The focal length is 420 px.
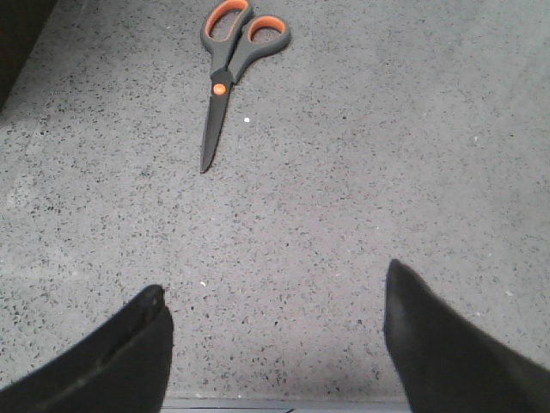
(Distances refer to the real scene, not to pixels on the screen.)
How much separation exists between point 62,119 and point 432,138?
0.292 m

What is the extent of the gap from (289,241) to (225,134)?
0.333 ft

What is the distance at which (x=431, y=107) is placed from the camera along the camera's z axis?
373 mm

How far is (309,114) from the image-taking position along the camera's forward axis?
352 millimetres

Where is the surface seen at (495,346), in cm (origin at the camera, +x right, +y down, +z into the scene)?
(4.1, 2.8, 7.9)

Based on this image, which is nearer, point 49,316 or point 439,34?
point 49,316

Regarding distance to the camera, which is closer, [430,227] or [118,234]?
[118,234]

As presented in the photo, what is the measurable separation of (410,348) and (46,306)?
22.2cm

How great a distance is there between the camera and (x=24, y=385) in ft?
0.230

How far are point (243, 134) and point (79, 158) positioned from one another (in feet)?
0.394

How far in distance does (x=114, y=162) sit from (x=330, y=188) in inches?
6.20

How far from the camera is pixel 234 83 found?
35.5cm

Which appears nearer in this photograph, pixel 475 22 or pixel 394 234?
pixel 394 234

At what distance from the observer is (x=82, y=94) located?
33.3 cm

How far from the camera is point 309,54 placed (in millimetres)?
391

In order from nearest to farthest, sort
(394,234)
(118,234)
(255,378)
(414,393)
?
(414,393)
(255,378)
(118,234)
(394,234)

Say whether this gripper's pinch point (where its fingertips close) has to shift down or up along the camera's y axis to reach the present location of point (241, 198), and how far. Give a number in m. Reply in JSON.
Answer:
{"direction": "up", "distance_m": 0.031}

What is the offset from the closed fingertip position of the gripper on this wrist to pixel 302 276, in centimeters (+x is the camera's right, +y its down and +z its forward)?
(1.6, 2.0, 15.9)

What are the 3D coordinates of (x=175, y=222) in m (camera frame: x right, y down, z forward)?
(-0.065, 0.017, 0.285)

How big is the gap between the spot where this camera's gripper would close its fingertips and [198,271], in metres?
0.161

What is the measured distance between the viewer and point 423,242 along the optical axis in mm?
300

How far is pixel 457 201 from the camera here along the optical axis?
1.057 ft

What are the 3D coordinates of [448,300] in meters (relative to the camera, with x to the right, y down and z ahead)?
(0.115, 0.068, 0.279)

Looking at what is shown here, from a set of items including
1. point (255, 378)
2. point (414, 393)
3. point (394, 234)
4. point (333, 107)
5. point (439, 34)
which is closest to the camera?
point (414, 393)

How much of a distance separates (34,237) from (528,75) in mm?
447

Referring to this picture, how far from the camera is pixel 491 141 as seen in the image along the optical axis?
0.360 m

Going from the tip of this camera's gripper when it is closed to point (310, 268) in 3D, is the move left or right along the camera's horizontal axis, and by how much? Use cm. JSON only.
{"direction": "right", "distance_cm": 2.2}
